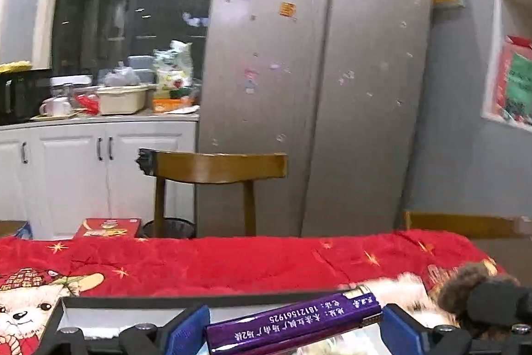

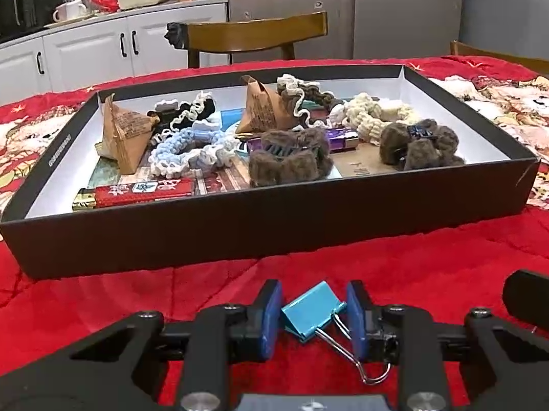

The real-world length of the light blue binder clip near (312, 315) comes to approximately 2.4 cm.
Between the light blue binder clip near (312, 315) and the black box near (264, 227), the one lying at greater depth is the black box.
